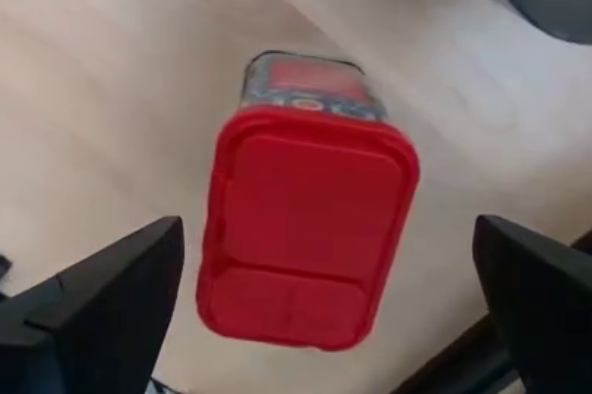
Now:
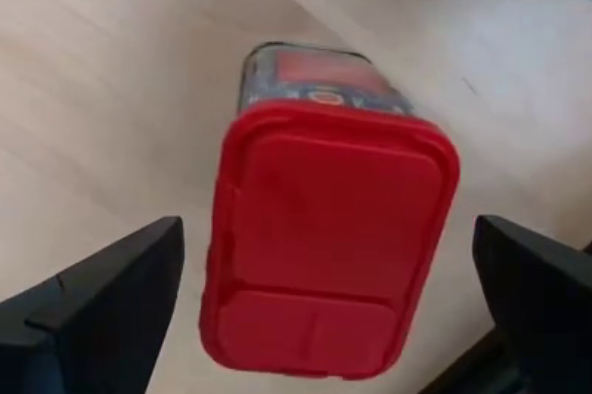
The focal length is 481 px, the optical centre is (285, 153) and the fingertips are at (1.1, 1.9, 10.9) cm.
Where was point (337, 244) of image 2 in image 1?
[314, 230]
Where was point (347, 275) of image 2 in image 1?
[323, 257]
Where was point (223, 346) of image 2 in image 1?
[216, 315]
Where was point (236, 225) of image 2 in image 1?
[228, 211]
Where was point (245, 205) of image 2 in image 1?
[235, 195]
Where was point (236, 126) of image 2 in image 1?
[228, 126]
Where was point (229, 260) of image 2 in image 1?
[221, 241]
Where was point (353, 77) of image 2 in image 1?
[338, 86]
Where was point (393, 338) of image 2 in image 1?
[364, 315]
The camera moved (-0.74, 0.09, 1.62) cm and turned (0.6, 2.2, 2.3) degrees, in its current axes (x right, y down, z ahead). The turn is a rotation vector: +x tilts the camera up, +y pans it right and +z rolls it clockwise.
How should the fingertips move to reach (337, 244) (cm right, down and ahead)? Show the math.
Same point in image 1: (314, 230)
Lens distortion: small
Corrected for the turn = (314, 230) rotated by (-0.6, -2.2, -2.3) degrees = (299, 234)
Parallax in x = 299 - 337 = -38 px
Pixels from centre = 299 - 285 = 14 px
Depth = (focal length · move right - pixels from centre · move ahead) / parallax = (481 · (-0.74) - 14 · 1.62) / (-38) = (-355.94 - 22.68) / (-38) = -378.62 / (-38) = 10.0 cm
Right of the camera = (x - centre x) · depth / focal length = (337 - 285) · 10.0 / 481 = 1.1 cm
Down from the camera = (y - centre y) · depth / focal length = (244 - 153) · 10.0 / 481 = 1.9 cm
From the fingertips = (right, down, depth) - fingertips = (1.1, 1.9, 10.0) - (1.1, 1.9, 10.9) = (0.0, 0.0, -0.9) cm
Would closing now pinch that exact spot? yes
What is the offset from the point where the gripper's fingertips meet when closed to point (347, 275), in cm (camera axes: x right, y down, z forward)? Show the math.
Same point in image 1: (323, 257)
Lens distortion: small
Corrected for the turn = (323, 257) rotated by (-0.6, -2.2, -2.3) degrees = (309, 261)
Parallax in x = 309 - 347 = -38 px
Pixels from centre = 309 - 285 = 24 px
Depth = (focal length · move right - pixels from centre · move ahead) / parallax = (481 · (-0.74) - 24 · 1.62) / (-38) = (-355.94 - 38.88) / (-38) = -394.82 / (-38) = 10.4 cm
Right of the camera = (x - centre x) · depth / focal length = (347 - 285) · 10.4 / 481 = 1.3 cm
Down from the camera = (y - centre y) · depth / focal length = (275 - 153) · 10.4 / 481 = 2.6 cm
From the fingertips = (right, down, depth) - fingertips = (1.3, 2.6, 10.4) - (1.1, 1.9, 10.9) = (0.2, 0.7, -0.5) cm
Would closing now pinch that exact spot? yes
